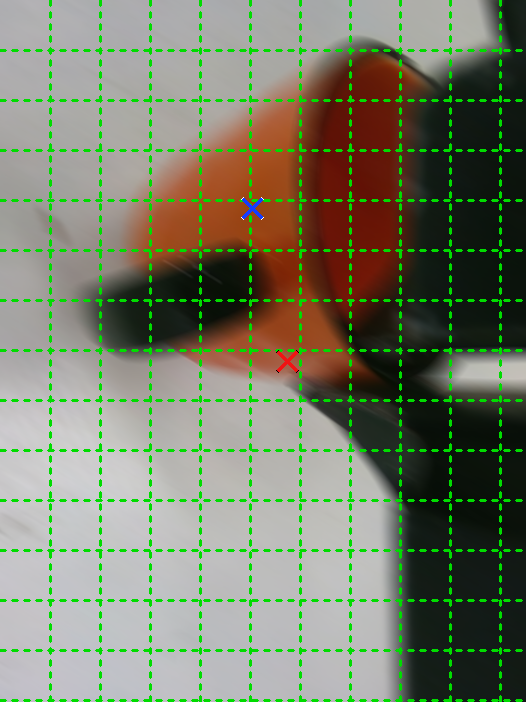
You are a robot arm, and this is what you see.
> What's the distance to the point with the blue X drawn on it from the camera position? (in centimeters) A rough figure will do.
10
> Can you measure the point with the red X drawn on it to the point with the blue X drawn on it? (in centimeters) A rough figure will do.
4
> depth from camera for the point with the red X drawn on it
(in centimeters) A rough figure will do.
12
